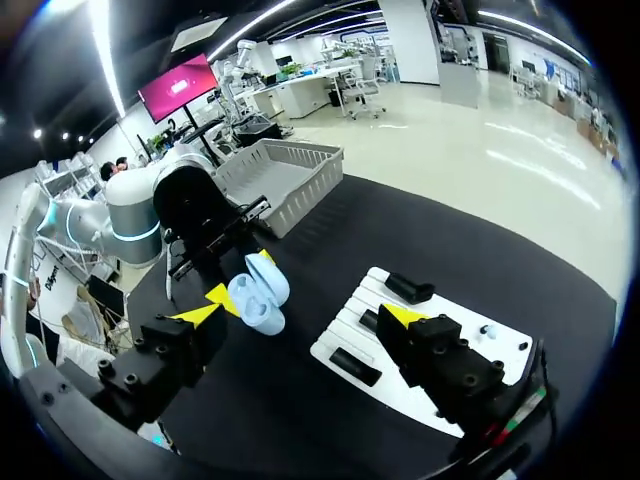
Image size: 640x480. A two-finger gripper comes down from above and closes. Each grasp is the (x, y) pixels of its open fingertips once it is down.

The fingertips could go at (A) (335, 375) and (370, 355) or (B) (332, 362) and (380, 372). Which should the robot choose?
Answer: A

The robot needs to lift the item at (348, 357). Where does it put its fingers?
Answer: [[345, 381], [366, 354]]

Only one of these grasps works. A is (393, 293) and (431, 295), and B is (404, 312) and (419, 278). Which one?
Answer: B

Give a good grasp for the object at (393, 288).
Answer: [[400, 308], [413, 279]]

